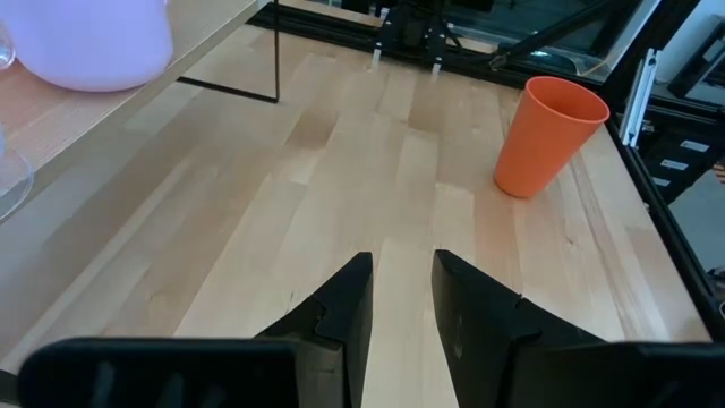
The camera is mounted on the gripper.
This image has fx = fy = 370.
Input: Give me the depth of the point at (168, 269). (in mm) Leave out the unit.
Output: 311
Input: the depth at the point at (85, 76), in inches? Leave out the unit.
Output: 8.0
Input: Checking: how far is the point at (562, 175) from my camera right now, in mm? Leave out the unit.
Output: 499
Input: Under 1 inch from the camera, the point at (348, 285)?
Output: no
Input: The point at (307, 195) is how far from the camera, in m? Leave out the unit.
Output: 0.395
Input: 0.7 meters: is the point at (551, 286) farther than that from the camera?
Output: no
